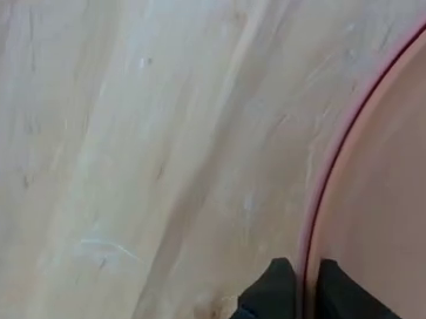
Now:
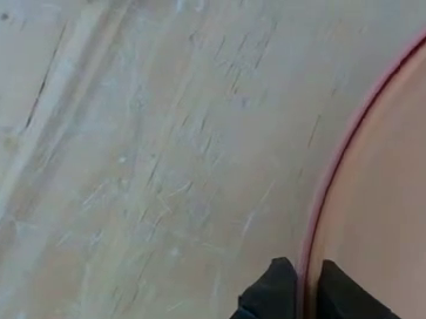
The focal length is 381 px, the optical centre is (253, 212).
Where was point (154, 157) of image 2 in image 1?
[390, 20]
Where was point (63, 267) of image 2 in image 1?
[290, 145]
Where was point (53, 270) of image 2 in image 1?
[280, 147]
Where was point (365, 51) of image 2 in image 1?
out of view
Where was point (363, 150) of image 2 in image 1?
moved
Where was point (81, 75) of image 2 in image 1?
out of view
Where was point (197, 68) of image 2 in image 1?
out of view
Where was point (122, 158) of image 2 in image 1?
[354, 24]
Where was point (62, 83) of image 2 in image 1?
out of view
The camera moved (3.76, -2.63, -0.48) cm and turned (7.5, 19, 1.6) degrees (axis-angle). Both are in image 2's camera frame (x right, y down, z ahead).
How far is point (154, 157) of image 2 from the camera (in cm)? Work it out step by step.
In image 1: (390, 20)
Lens distortion: small
Without the rotation = (390, 20) rotated by (-7.5, -19, -1.6) degrees = (250, 86)
Parallax in x = 250 - 154 = 96 px
Pixels from centre = 250 - 253 = -3 px
Depth = (focal length * move right - pixels from centre * move ahead) / parallax = (381 * 3.76 - (-3) * (-0.48)) / 96 = (1432.56 - 1.44) / 96 = 1431.12 / 96 = 14.9 cm
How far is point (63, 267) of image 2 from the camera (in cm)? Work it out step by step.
In image 1: (290, 145)
Lens distortion: small
Without the rotation = (290, 145) rotated by (-7.5, -19, -1.6) degrees = (161, 196)
Parallax in x = 161 - 63 = 98 px
Pixels from centre = 161 - 253 = -92 px
Depth = (focal length * move right - pixels from centre * move ahead) / parallax = (381 * 3.76 - (-92) * (-0.48)) / 98 = (1432.56 - 44.16) / 98 = 1388.4 / 98 = 14.2 cm
